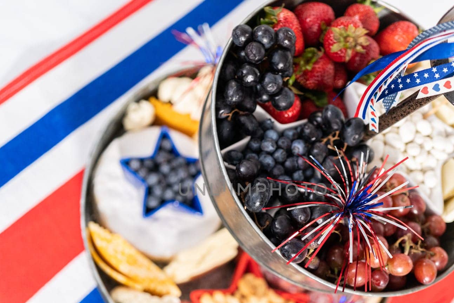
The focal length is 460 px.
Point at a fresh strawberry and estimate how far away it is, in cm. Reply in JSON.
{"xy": [344, 39], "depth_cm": 36.5}
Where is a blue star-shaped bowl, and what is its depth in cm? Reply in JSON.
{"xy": [140, 178], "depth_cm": 45.1}
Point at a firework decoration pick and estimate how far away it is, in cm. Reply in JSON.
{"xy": [347, 209], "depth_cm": 31.8}
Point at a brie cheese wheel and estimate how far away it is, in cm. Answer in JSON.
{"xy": [131, 198], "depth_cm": 45.1}
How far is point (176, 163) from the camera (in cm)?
47.0
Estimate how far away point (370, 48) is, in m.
0.380
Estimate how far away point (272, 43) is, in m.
0.322
